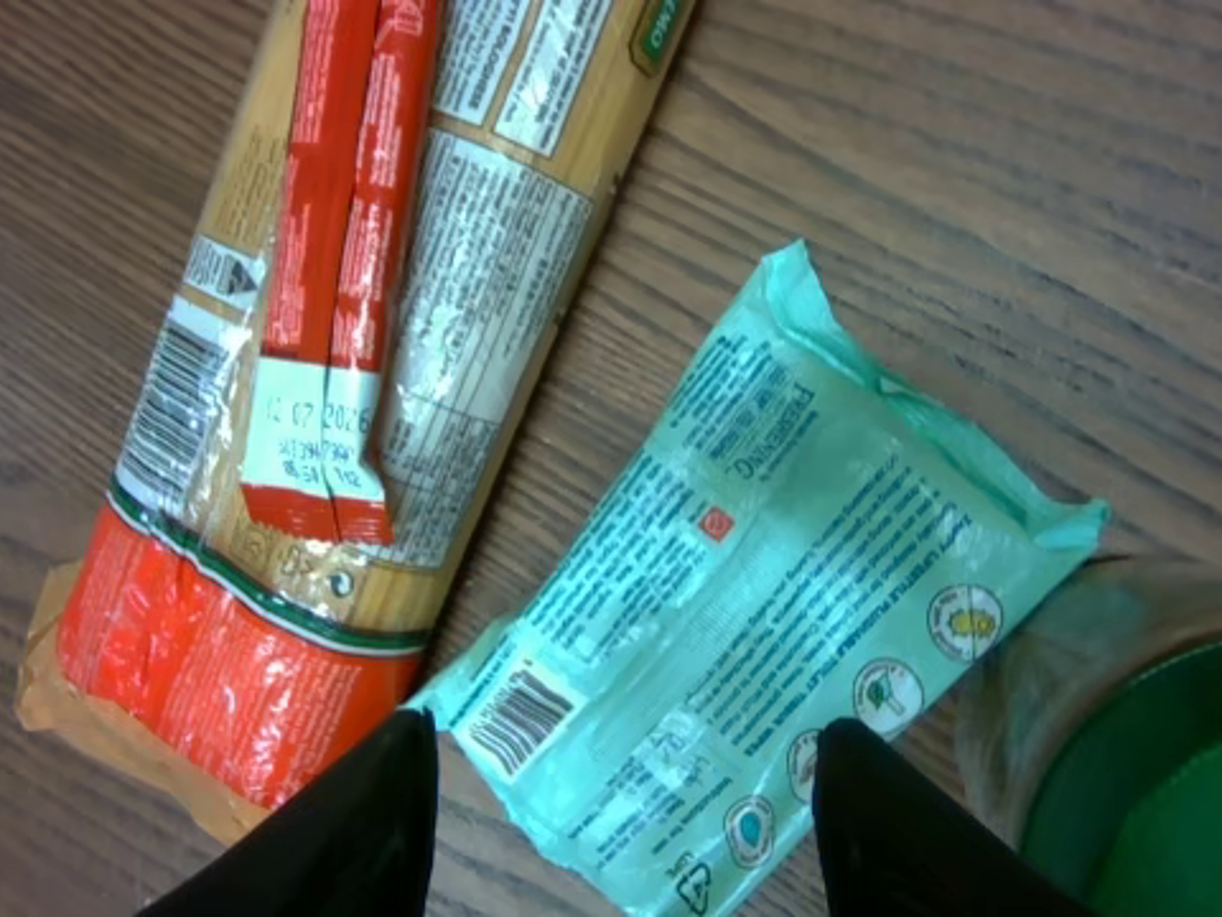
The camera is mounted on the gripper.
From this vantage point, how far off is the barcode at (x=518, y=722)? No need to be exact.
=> ~16 cm
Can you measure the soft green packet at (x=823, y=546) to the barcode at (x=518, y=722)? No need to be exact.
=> ~7 cm
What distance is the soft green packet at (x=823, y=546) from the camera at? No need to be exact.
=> ~15 cm
